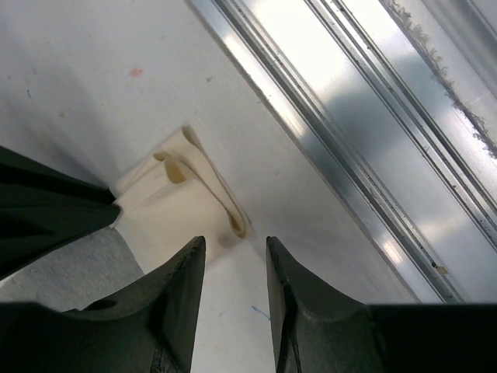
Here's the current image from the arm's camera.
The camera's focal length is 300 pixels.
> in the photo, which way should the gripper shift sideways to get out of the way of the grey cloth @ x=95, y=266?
Right
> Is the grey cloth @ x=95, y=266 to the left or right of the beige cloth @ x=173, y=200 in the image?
Left
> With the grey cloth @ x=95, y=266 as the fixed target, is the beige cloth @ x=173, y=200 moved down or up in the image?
Down
